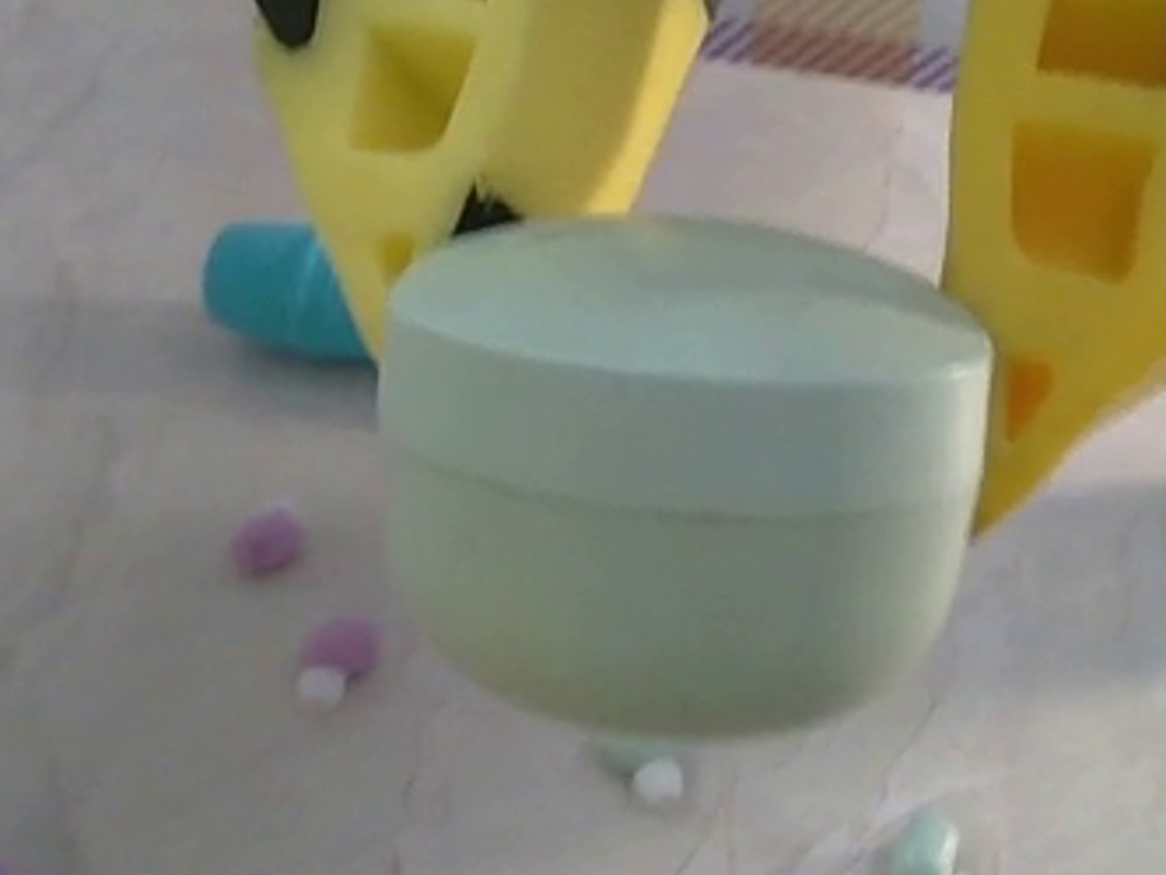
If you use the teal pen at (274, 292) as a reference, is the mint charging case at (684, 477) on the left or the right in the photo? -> Right.
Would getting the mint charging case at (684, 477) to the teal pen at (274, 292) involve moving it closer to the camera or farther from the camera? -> Farther.
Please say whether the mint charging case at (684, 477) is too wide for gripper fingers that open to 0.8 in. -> Yes.
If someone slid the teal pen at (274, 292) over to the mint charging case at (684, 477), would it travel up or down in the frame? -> Down.
